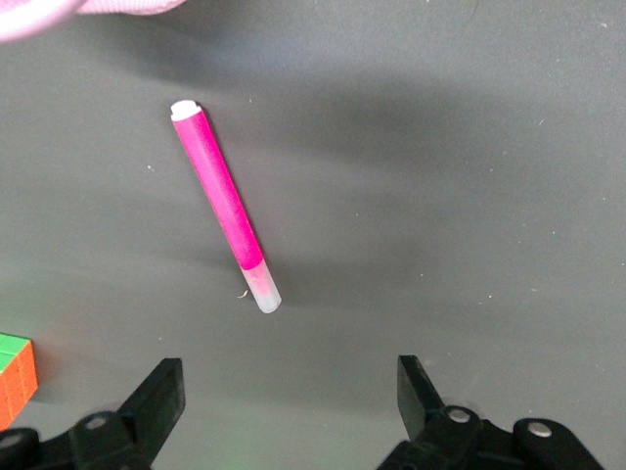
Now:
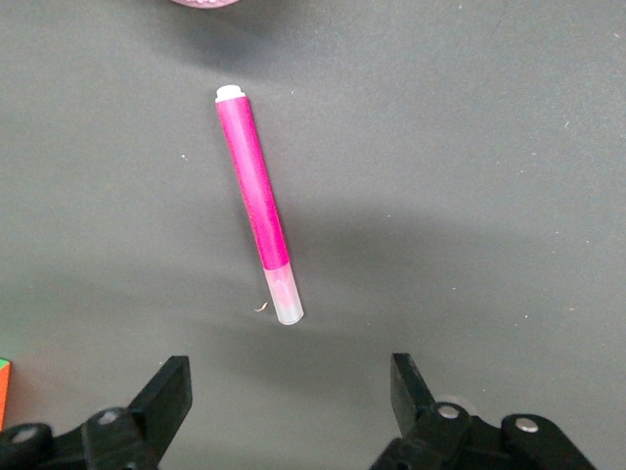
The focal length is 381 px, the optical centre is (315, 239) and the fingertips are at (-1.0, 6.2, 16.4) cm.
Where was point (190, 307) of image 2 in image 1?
[178, 296]
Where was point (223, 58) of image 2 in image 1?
[174, 68]
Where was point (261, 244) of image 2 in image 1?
[235, 248]
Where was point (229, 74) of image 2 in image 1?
[182, 85]
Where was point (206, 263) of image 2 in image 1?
[186, 260]
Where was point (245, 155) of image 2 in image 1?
[209, 171]
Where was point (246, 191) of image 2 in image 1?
[214, 203]
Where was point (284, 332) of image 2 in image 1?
[266, 316]
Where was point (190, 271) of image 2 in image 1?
[173, 267]
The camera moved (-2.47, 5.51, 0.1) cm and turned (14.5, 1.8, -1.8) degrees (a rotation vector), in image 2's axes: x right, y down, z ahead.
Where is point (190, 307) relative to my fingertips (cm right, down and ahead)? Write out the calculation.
Same point in image 1: (178, 296)
Lens distortion: small
Without the rotation = (178, 296) rotated by (-14.5, -1.8, 1.8) degrees = (150, 397)
Parallax in y = 397 - 307 = 90 px
Pixels from centre = 397 - 239 = 158 px
Depth = (focal length · move down - pixels from centre · move ahead) / parallax = (381 · 5.51 - 158 · 0.1) / 90 = (2099.31 - 15.8) / 90 = 2083.51 / 90 = 23.2 cm
Right of the camera = (x - centre x) · depth / focal length = (190 - 315) · 23.2 / 381 = -7.6 cm
Down from the camera = (y - centre y) · depth / focal length = (307 - 239) · 23.2 / 381 = 4.1 cm
Offset = (right, down, depth) - fingertips = (-7.6, 4.1, 23.2) - (-1.0, 6.2, 16.4) = (-6.6, -2.1, 6.8) cm
If I closed now, would that point be between the fingertips? no
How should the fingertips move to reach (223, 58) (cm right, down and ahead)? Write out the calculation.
Same point in image 1: (174, 68)
Lens distortion: small
Without the rotation = (174, 68) rotated by (-14.5, -1.8, 1.8) degrees = (175, 169)
Parallax in y = 169 - 58 = 111 px
Pixels from centre = 169 - 239 = -70 px
Depth = (focal length · move down - pixels from centre · move ahead) / parallax = (381 · 5.51 - (-70) · 0.1) / 111 = (2099.31 - (-7)) / 111 = 2106.31 / 111 = 19.0 cm
Right of the camera = (x - centre x) · depth / focal length = (223 - 315) · 19.0 / 381 = -4.6 cm
Down from the camera = (y - centre y) · depth / focal length = (58 - 239) · 19.0 / 381 = -9.0 cm
Offset = (right, down, depth) - fingertips = (-4.6, -9.0, 19.0) - (-1.0, 6.2, 16.4) = (-3.6, -15.2, 2.6) cm
If I closed now, would that point be between the fingertips? no
